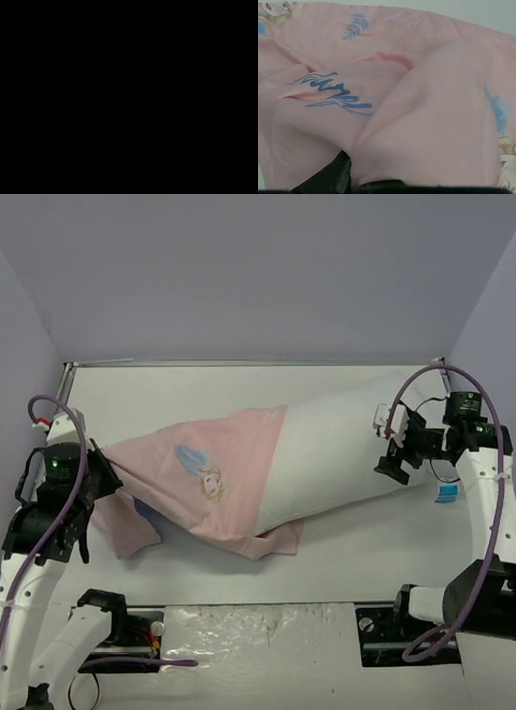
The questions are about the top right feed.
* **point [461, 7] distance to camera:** 50 cm
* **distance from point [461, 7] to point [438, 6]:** 5 cm
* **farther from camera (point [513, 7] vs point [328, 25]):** point [513, 7]
